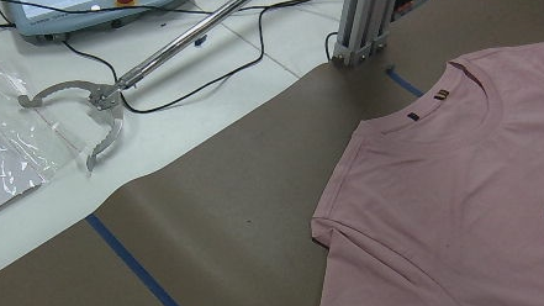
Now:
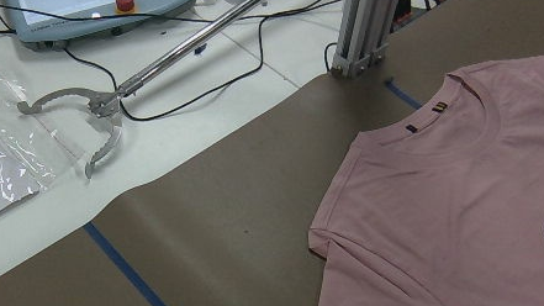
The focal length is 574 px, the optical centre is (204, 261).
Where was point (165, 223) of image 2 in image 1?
[168, 214]
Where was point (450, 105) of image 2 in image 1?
[452, 93]
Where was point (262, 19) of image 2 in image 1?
[261, 10]
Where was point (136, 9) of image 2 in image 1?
[135, 1]
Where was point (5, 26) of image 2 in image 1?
[5, 20]
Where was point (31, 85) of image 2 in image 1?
[31, 79]
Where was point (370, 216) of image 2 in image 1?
[373, 204]
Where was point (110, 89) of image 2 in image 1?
[110, 81]
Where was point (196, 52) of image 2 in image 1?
[197, 43]
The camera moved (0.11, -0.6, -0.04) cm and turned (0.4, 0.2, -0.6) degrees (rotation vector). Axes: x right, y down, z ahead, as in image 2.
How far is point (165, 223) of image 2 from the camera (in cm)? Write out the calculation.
Same point in image 1: (168, 214)
Lens distortion: small
With the camera's turn undone = (168, 214) rotated by (-0.4, -0.2, 0.6) degrees = (166, 218)
Shift in y = 218 − 223 = -5 px, too small to triangulate
Depth by eye ≈ 59.9 cm
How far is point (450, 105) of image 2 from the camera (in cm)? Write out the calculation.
Same point in image 1: (452, 93)
Lens distortion: small
With the camera's turn undone = (452, 93) rotated by (-0.4, -0.2, 0.6) degrees = (451, 100)
Shift in y = 100 − 105 = -5 px, too small to triangulate
Depth by eye ≈ 68.3 cm
